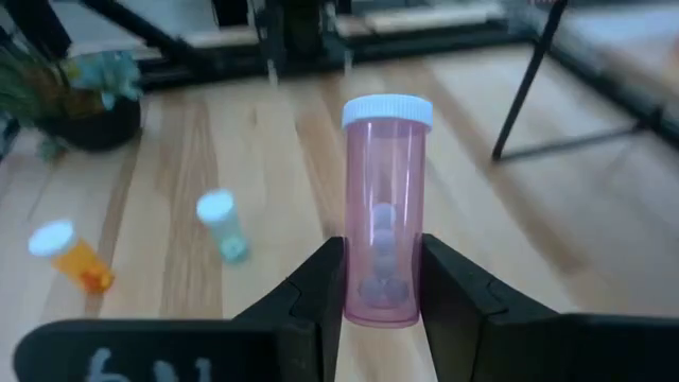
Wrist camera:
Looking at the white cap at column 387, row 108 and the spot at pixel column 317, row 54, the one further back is the spot at pixel column 317, row 54.
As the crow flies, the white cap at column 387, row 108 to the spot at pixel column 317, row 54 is 43cm.
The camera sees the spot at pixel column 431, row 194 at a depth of 34cm.
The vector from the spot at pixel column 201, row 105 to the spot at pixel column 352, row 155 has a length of 40cm.
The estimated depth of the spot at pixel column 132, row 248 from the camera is 29cm.
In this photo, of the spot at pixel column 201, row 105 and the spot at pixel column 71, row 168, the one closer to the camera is the spot at pixel column 71, row 168.
